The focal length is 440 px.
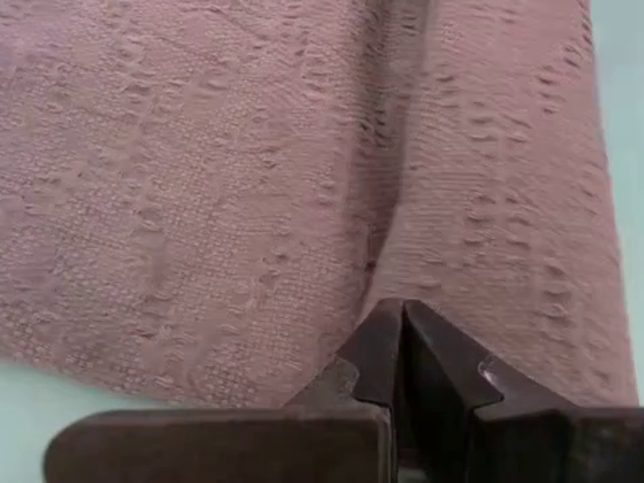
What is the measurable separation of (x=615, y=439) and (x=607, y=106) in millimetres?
253

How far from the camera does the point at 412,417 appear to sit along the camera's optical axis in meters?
0.09

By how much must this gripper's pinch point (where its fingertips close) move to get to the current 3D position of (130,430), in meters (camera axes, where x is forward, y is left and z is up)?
(-0.071, 0.035, 0.005)

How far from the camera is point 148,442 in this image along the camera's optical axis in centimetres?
3.7

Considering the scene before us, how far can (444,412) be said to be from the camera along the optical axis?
68 millimetres

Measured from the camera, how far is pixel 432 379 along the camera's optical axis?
74 millimetres

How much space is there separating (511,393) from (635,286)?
0.516ft

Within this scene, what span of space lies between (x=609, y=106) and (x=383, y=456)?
261mm

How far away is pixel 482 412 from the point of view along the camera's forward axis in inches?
2.15

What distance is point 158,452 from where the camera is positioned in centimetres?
3.7

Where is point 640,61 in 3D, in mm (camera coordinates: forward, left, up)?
(247, -194, 110)

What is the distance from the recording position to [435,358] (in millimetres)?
73

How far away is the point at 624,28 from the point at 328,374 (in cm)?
30.9

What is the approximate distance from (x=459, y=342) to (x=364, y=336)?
0.70 inches

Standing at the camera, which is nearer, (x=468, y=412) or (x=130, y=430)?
(x=130, y=430)

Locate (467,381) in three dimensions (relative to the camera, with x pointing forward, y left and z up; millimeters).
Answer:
(63, -22, -21)

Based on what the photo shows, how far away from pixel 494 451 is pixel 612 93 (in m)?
0.26

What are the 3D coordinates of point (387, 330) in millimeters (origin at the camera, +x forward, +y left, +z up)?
(85, -13, -18)

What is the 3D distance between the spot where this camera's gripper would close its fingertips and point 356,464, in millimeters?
74

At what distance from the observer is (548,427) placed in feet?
0.12

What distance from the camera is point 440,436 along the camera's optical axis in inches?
2.78
